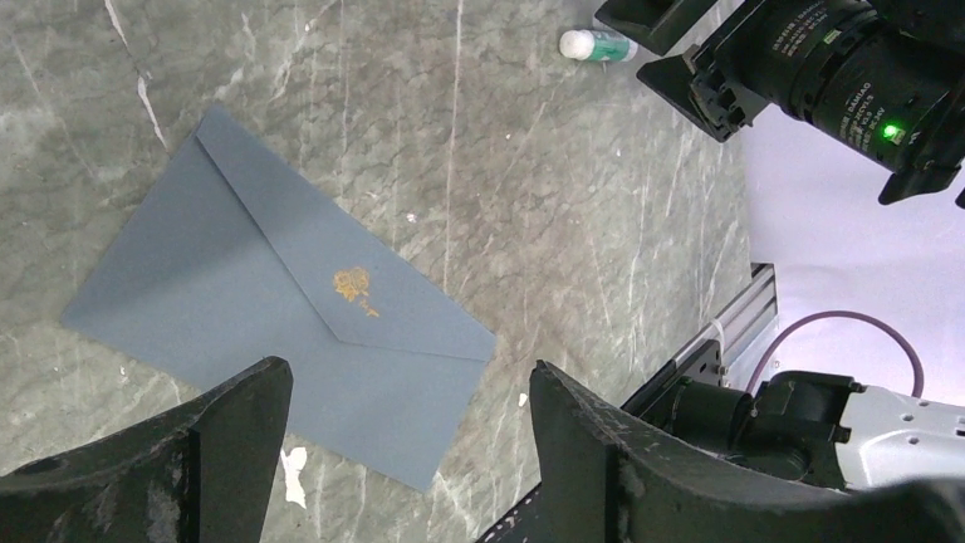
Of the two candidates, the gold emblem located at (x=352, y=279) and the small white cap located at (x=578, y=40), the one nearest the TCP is the gold emblem.
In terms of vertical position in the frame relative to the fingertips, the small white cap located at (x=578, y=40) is further up.
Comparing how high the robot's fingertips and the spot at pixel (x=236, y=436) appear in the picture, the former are higher.
